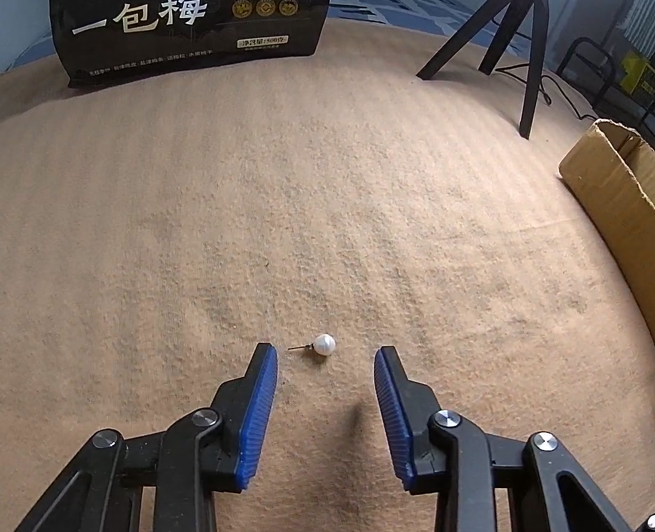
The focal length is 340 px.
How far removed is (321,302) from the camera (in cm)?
14.8

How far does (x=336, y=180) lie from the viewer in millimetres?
188

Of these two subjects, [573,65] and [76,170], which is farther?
[573,65]

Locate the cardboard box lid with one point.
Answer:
(650,229)

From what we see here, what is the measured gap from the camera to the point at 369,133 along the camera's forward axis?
8.57 inches

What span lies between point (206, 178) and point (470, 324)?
158mm

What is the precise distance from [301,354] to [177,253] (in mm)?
74

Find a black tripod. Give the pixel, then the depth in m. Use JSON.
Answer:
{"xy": [536, 40], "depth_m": 0.219}

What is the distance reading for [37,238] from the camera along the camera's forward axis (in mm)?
135

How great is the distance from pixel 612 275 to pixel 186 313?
11.51 inches

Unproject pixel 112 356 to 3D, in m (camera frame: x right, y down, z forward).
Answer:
(-0.091, 0.038, 0.118)

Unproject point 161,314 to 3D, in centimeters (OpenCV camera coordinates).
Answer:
(-7.1, 2.1, 13.2)

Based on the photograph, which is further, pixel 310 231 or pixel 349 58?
pixel 349 58

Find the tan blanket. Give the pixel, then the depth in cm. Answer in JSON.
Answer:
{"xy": [266, 196], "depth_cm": 17.4}

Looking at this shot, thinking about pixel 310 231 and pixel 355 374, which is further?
pixel 310 231

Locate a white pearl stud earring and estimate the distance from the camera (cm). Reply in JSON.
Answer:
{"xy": [324, 345], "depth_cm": 13.4}

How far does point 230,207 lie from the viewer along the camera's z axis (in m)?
0.17

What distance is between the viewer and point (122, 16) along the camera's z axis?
6.65 inches

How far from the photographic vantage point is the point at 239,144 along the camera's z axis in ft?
0.63

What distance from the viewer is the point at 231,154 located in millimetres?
187
